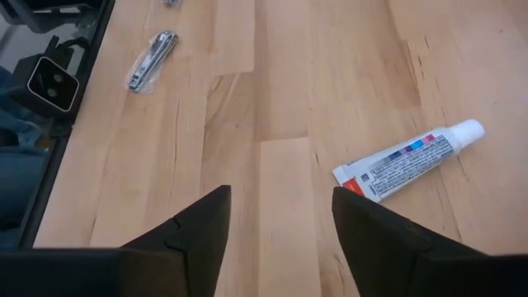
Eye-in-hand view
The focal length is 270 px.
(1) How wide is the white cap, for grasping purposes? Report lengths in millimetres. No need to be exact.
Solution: 14 millimetres
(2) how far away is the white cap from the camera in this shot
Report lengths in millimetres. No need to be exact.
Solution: 180 millimetres
